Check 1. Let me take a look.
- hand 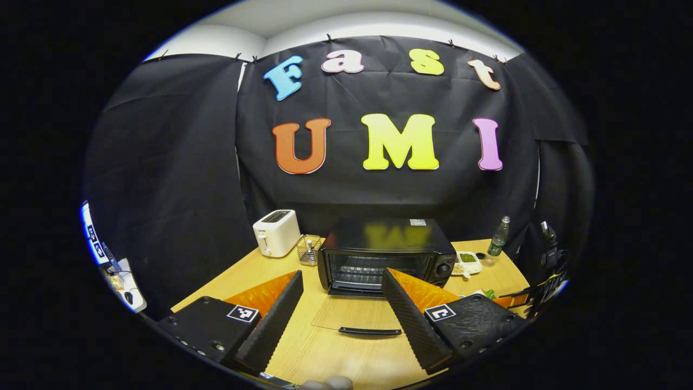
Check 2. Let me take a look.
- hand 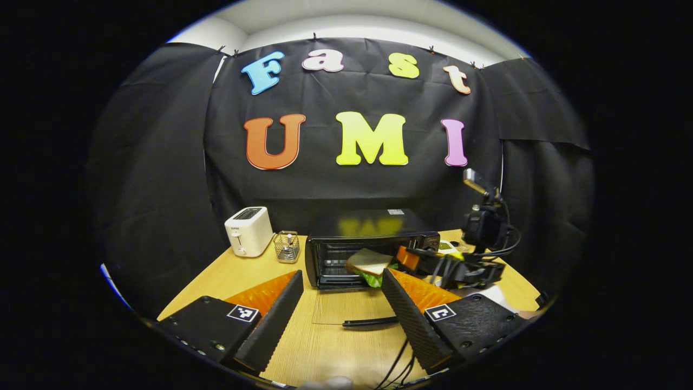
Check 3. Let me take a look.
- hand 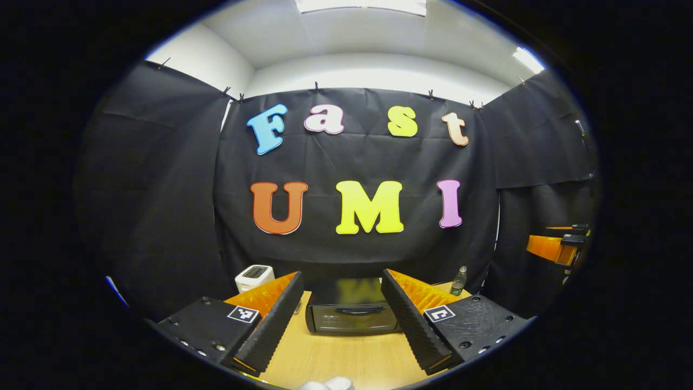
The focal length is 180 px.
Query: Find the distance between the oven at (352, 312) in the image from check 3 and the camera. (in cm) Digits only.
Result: 35.3
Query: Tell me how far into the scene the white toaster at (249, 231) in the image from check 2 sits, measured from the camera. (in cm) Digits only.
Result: 49.0
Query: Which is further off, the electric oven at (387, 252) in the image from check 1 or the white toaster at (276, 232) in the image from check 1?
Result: white toaster
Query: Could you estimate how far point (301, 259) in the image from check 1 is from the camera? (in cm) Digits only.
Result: 55.9
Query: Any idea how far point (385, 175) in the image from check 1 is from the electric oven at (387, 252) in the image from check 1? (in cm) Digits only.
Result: 44.6
